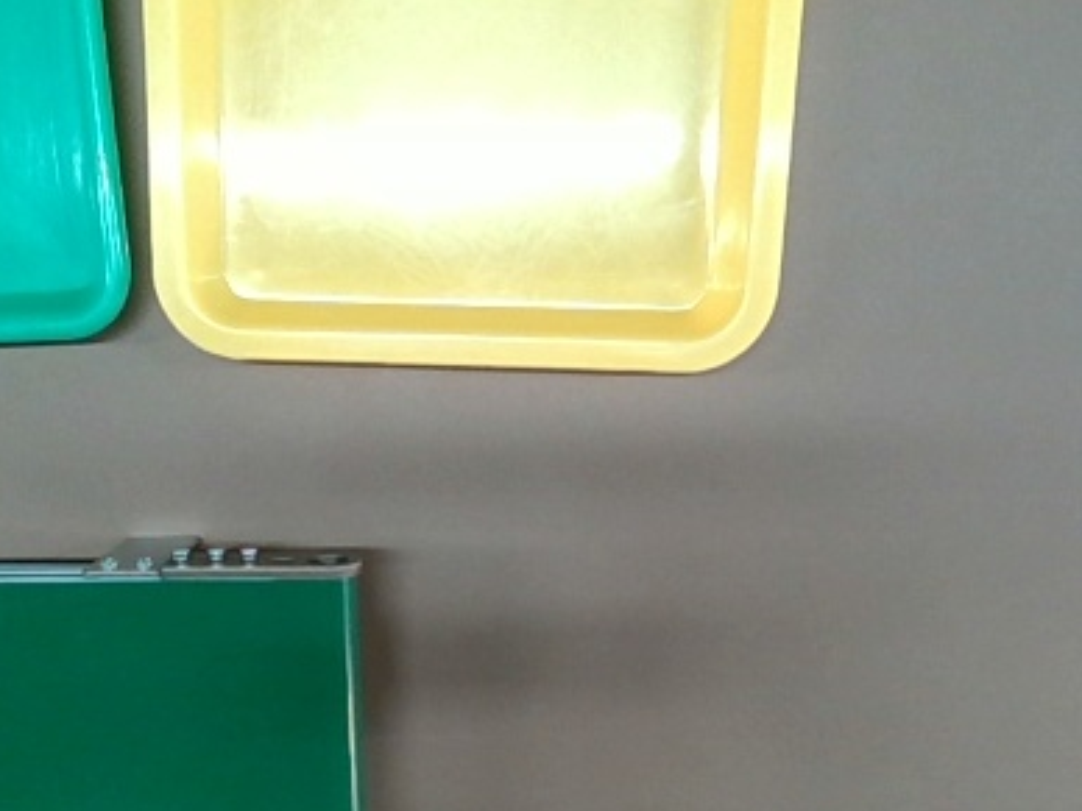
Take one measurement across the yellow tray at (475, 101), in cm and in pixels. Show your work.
True size ≈ 26.2 cm
Edge pixels: (151, 117), (790, 117)
Size in the image = 790 - 151 = 639 px
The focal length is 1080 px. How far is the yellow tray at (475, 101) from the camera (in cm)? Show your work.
Depth = focal length · true size / size in the image = 1080 · 26.2 / 639 = 44.3 cm
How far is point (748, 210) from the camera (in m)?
0.450
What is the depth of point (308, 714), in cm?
46.1
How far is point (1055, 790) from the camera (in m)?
0.524
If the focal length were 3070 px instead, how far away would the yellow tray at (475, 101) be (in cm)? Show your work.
Depth = focal length · true size / size in the image = 3070 · 26.2 / 639 = 125.9 cm
